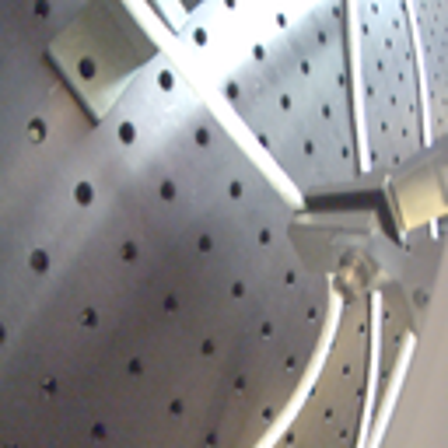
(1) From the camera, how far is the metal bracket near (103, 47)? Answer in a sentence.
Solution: Measured from the camera, the metal bracket near (103, 47) is 13 cm away.
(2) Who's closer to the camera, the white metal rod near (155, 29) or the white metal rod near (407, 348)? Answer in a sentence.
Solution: Of the two, the white metal rod near (155, 29) and the white metal rod near (407, 348), the one nearest the camera is the white metal rod near (155, 29).
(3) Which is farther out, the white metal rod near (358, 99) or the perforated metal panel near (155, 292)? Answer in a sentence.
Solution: Of the pair the white metal rod near (358, 99) and the perforated metal panel near (155, 292), the one farther out is the white metal rod.
